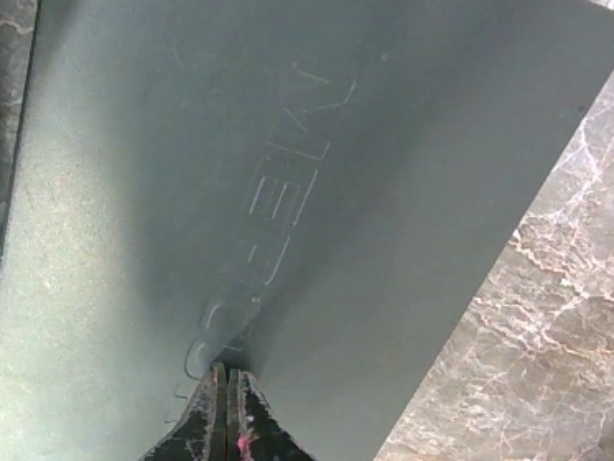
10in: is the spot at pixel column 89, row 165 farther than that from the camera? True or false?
False.
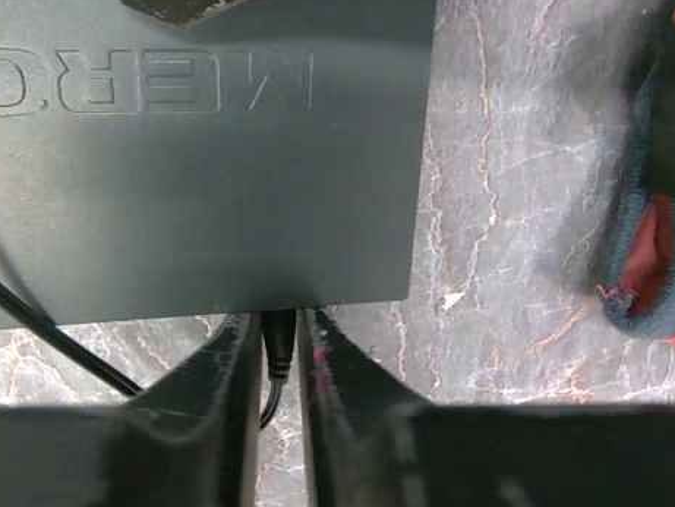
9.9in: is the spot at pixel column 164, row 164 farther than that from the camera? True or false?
False.
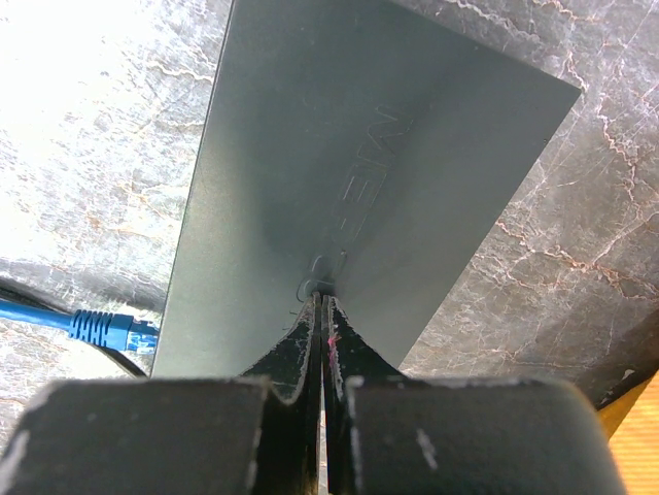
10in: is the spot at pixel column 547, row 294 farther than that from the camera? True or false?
False.
